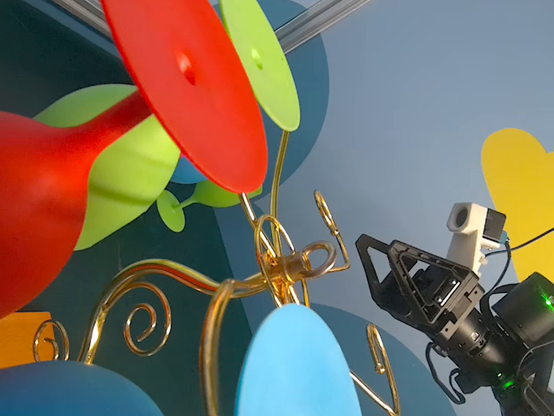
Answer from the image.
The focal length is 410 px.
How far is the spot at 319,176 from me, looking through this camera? 34.2 inches
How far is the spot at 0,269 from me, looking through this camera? 6.0 inches
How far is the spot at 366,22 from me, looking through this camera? 33.5 inches
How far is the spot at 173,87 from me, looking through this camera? 4.5 inches
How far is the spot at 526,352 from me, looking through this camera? 17.1 inches
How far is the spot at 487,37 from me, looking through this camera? 30.4 inches
